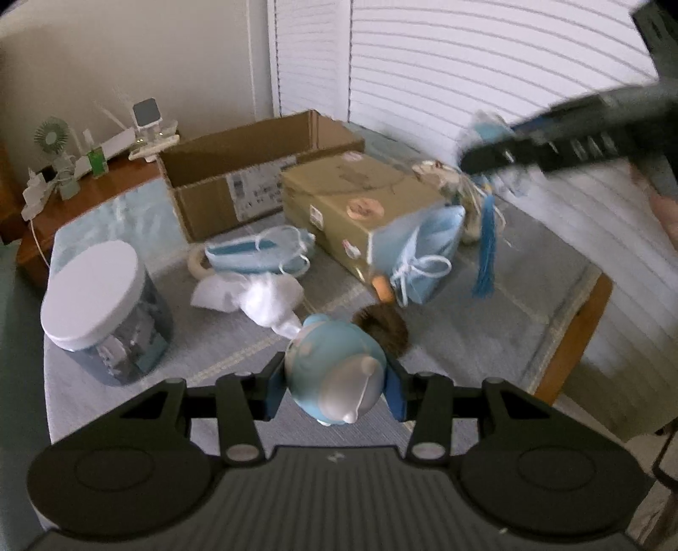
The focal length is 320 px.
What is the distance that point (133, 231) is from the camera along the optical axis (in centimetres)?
33.1

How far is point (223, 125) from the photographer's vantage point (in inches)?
35.65

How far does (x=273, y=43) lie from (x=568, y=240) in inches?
37.12

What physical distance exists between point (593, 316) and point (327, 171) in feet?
1.002

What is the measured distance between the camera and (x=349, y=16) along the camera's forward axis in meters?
0.434

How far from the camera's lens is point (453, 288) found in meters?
0.265

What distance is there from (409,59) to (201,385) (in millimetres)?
520

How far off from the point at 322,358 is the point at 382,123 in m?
0.534

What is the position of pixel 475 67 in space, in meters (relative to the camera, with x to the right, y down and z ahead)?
(0.188, -0.293, 0.321)

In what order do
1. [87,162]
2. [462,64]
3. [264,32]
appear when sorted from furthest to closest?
[264,32] > [87,162] > [462,64]

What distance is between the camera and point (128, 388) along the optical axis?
19.8cm

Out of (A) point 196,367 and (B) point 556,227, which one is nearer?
(A) point 196,367

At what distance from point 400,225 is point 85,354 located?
25.4cm

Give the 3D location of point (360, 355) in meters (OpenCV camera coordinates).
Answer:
(0.010, 0.028, 0.121)

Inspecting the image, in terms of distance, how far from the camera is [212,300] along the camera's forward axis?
0.230 m

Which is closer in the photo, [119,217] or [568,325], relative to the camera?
[568,325]

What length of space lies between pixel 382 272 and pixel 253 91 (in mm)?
932

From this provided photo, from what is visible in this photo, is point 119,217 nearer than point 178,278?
No

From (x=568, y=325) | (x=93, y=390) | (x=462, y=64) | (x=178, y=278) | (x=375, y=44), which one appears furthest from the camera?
(x=375, y=44)

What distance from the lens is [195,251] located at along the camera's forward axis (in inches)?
11.02

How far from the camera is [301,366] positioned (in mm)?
121

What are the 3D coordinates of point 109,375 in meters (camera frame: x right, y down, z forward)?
(-0.171, 0.068, 0.186)

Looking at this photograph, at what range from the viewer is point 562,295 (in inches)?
10.08
